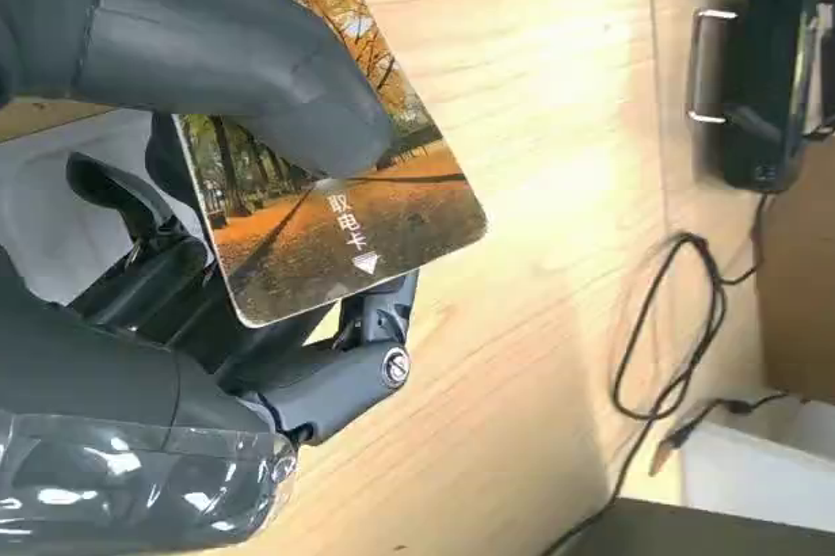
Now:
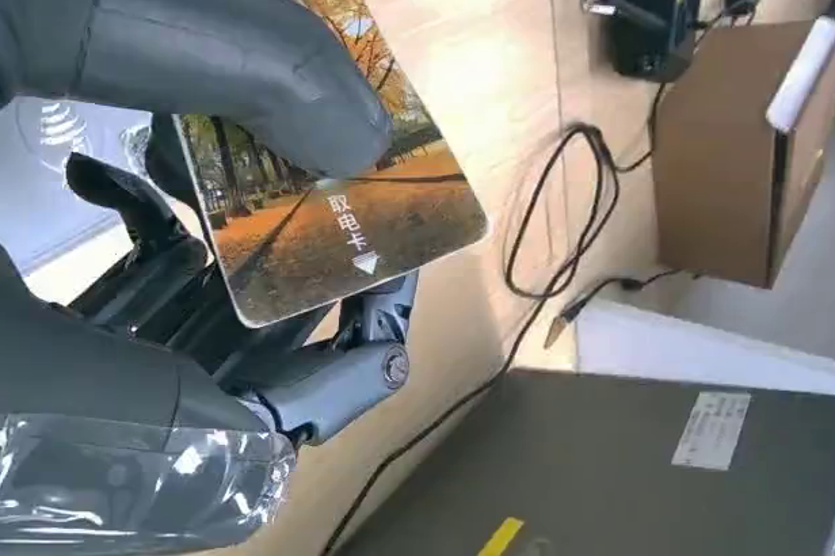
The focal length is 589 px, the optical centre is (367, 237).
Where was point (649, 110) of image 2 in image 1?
[752, 223]
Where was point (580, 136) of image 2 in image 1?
[687, 246]
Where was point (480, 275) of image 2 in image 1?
[587, 392]
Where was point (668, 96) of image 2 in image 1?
[772, 209]
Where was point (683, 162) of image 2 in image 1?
[794, 277]
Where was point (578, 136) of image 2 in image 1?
[685, 246]
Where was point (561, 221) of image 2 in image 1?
[669, 336]
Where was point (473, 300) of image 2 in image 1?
[578, 418]
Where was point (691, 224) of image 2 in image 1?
[805, 344]
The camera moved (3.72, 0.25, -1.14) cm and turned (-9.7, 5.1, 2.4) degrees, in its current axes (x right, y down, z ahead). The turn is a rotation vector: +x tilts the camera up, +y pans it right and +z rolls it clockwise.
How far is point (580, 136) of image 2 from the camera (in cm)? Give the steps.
Same point in image 1: (687, 246)
Lens distortion: small
Without the rotation = (687, 246) rotated by (9.7, -5.1, -2.4) degrees = (624, 135)
Disparity in x = 624 − 580 = 44 px
Pixels from centre = 624 − 367 = 257 px
Depth = (focal length × move right − pixels from centre × move ahead) ÷ disparity = (589 × 3.72 − 257 × (-1.14)) ÷ 44 = (2191.08 − (-292.98)) ÷ 44 = 2484.06 ÷ 44 = 56.5 cm
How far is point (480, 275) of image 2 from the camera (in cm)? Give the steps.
Same point in image 1: (587, 392)
Lens distortion: small
Without the rotation = (587, 392) rotated by (9.7, -5.1, -2.4) degrees = (528, 278)
Disparity in x = 528 − 480 = 48 px
Pixels from centre = 528 − 367 = 161 px
Depth = (focal length × move right − pixels from centre × move ahead) ÷ disparity = (589 × 3.72 − 161 × (-1.14)) ÷ 48 = (2191.08 − (-183.54)) ÷ 48 = 2374.62 ÷ 48 = 49.5 cm
